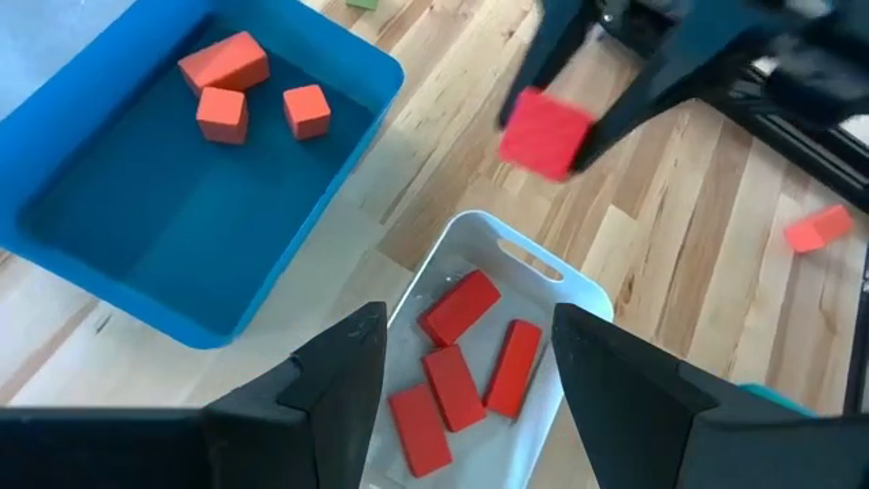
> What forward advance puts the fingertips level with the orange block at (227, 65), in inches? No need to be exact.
11 inches from the fingertips.
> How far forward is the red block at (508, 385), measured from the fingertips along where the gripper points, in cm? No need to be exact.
About 19 centimetres, forward only.
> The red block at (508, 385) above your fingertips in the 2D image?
No.
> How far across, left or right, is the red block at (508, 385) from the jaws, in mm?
Roughly 45 millimetres to the right.
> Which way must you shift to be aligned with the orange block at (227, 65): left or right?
My answer: left.
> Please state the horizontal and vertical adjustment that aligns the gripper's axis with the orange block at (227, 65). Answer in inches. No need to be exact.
You'd move 7 inches to the left and 3 inches up.
